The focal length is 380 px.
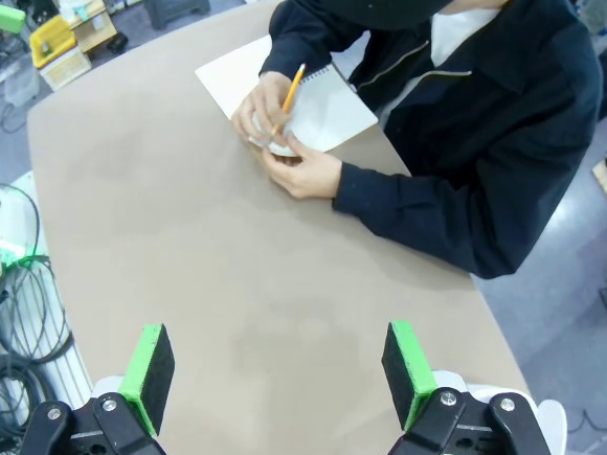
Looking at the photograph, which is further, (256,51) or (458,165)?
(256,51)

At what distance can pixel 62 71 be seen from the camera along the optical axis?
1.527 m

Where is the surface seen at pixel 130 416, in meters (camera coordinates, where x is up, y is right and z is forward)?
(-0.047, -0.043, 0.080)

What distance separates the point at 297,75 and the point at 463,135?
267mm

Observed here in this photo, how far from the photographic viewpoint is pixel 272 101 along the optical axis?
20.43 inches

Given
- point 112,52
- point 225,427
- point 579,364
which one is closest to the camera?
point 225,427

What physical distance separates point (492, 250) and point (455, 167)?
0.141 meters

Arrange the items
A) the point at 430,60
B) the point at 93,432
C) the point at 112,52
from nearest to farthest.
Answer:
1. the point at 93,432
2. the point at 430,60
3. the point at 112,52

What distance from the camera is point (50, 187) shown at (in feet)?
1.867

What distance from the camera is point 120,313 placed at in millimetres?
512

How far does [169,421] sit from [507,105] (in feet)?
2.056

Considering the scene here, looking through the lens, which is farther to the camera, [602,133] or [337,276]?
[602,133]

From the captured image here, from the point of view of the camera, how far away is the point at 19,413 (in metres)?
0.558

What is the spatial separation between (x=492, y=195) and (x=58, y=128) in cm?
74.9

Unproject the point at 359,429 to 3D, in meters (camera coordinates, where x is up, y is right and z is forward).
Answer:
(-0.279, 0.077, 0.473)

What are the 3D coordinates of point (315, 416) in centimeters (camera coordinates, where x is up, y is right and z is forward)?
(-25.9, 1.6, 47.8)

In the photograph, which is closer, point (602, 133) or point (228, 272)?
point (228, 272)

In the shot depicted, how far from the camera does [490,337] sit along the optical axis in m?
0.515

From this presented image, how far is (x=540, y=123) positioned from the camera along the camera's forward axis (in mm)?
390

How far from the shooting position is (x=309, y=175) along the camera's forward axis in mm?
528

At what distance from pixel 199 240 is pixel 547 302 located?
153.8 centimetres

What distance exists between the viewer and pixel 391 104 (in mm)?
641

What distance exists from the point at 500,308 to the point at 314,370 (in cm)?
122.2
